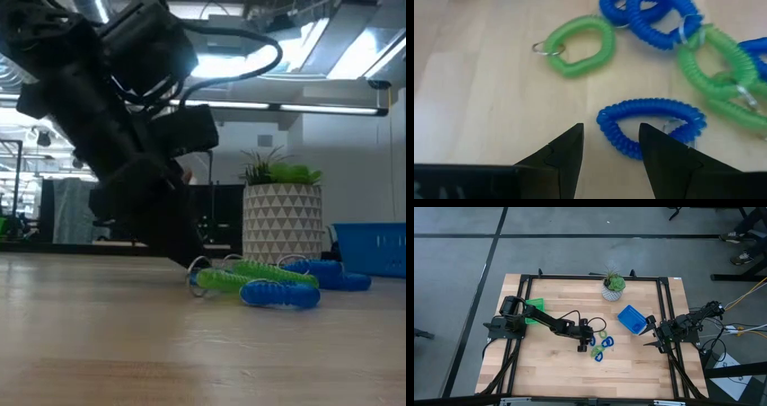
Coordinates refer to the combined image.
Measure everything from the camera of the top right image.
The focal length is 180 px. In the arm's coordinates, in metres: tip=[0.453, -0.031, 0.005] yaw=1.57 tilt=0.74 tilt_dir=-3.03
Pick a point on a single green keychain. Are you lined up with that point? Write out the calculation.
Single green keychain: at (580, 46)
Spot straight below the gripper: (608, 133)
Gap right in the image ~ -0.019 m
Gap up in the image ~ 0.069 m
Image right, in the arm's axes = (cos(yaw), sin(yaw)) = (cos(1.57), sin(1.57)) = (0.001, 1.000)
Image up, in the arm's axes = (-sin(yaw), cos(yaw)) = (-1.000, 0.001)
Move = gap right * image right + gap up * image up = -0.019 * (0.001, 1.000) + 0.069 * (-1.000, 0.001) = (-0.069, -0.019) m
Goal = tip + move = (0.453, -0.031) + (-0.069, -0.019) = (0.384, -0.050) m
Distance to move = sqrt((-0.069)**2 + (-0.019)**2) = 0.072 m
Lined up (within 0.02 m)? 0.072 >= 0.02, so no
